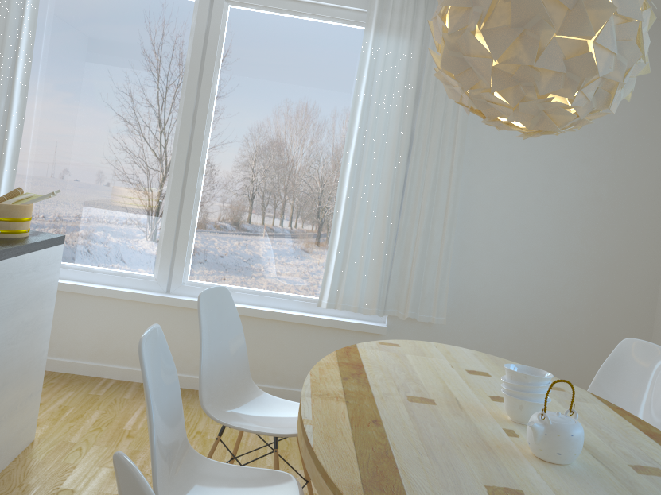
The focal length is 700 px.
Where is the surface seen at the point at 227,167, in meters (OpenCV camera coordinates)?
(-0.64, -0.50, 4.39)

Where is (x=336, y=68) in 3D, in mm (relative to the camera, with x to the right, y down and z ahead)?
(34, -1125, 4353)

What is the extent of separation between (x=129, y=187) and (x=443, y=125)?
1.98 m

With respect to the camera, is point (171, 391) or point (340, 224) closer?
point (171, 391)

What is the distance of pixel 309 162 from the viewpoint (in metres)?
4.40

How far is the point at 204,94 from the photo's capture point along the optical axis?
431cm

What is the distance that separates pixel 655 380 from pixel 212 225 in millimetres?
2647

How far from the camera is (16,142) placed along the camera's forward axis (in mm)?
4201

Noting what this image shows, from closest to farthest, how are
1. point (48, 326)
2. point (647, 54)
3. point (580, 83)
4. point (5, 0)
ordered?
point (580, 83) → point (647, 54) → point (48, 326) → point (5, 0)

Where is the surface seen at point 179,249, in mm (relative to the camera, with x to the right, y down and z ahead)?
(-932, 7, 4390)

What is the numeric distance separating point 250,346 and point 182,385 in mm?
470

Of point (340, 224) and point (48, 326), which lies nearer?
point (48, 326)

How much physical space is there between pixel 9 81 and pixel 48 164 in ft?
1.75

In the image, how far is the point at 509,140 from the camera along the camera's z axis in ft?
14.3

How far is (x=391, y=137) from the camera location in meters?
4.23

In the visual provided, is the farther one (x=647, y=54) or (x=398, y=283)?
(x=398, y=283)

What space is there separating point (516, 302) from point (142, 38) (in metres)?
2.85

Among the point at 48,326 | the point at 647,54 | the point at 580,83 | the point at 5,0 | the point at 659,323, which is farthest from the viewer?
the point at 659,323

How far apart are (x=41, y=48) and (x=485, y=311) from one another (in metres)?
3.19

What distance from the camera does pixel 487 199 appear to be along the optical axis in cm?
438

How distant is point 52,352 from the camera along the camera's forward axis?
4.36 m

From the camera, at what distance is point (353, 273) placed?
14.0 ft

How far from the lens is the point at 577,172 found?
4.38 m
